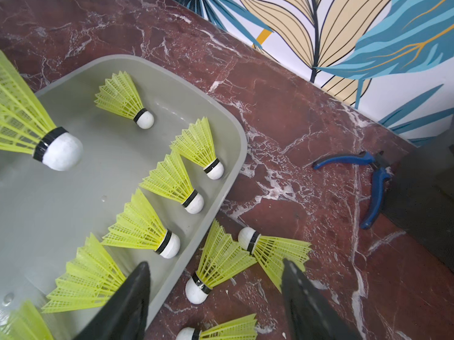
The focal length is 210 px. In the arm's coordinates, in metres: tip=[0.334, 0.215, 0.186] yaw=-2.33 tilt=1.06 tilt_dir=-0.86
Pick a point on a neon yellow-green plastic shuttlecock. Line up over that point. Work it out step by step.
Neon yellow-green plastic shuttlecock: at (92, 279)
Where the gripper would land: (189, 287)
Gap right in the image: about -0.091 m
Gap up in the image: about 0.003 m
Image right, in the arm's axes = (cos(yaw), sin(yaw)) = (cos(-2.33), sin(-2.33)) = (-0.688, -0.725)
Image up, in the arm's axes = (-sin(yaw), cos(yaw)) = (0.725, -0.688)
Move = gap right * image right + gap up * image up = -0.091 * (-0.688, -0.725) + 0.003 * (0.725, -0.688) = (0.065, 0.064) m
Target = tip + move = (0.334, 0.215) + (0.065, 0.064) = (0.399, 0.279) m
Length of the move = sqrt(0.065^2 + 0.064^2) = 0.091 m
Lined up to begin with (within 0.02 m)? 0.091 >= 0.02, so no
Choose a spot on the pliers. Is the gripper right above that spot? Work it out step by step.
Pliers: at (364, 158)
Where the gripper would land: (189, 287)
Gap right in the image: about 0.279 m
Gap up in the image: about 0.179 m
Image right, in the arm's axes = (cos(yaw), sin(yaw)) = (cos(-2.33), sin(-2.33)) = (-0.688, -0.725)
Image up, in the arm's axes = (-sin(yaw), cos(yaw)) = (0.725, -0.688)
Move = gap right * image right + gap up * image up = 0.279 * (-0.688, -0.725) + 0.179 * (0.725, -0.688) = (-0.062, -0.325) m
Target = tip + move = (0.334, 0.215) + (-0.062, -0.325) = (0.272, -0.110) m
Length of the move = sqrt((-0.062)^2 + (-0.325)^2) = 0.331 m
Lined up (within 0.02 m)? 0.331 >= 0.02, so no
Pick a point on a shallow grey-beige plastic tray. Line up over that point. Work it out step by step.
Shallow grey-beige plastic tray: at (13, 216)
Where the gripper would land: (189, 287)
Gap right in the image: about -0.210 m
Gap up in the image: about 0.061 m
Image right, in the arm's axes = (cos(yaw), sin(yaw)) = (cos(-2.33), sin(-2.33)) = (-0.688, -0.725)
Image up, in the arm's axes = (-sin(yaw), cos(yaw)) = (0.725, -0.688)
Move = gap right * image right + gap up * image up = -0.210 * (-0.688, -0.725) + 0.061 * (0.725, -0.688) = (0.189, 0.110) m
Target = tip + move = (0.334, 0.215) + (0.189, 0.110) = (0.523, 0.325) m
Length of the move = sqrt(0.189^2 + 0.110^2) = 0.219 m
Lined up to begin with (within 0.02 m)? 0.219 >= 0.02, so no
